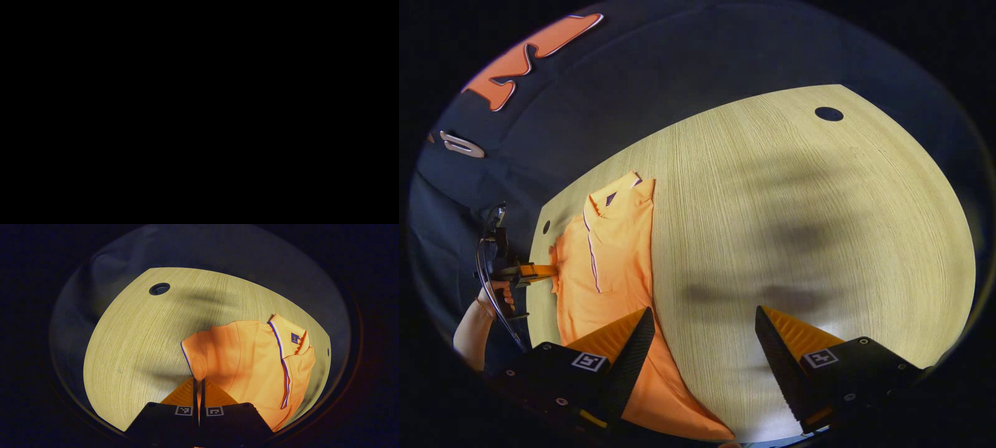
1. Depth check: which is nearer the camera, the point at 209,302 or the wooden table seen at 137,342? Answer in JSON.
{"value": "wooden table seen at 137,342"}
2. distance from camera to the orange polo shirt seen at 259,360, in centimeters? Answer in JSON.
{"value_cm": 14.5}
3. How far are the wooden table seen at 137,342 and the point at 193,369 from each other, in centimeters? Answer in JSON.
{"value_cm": 10.8}
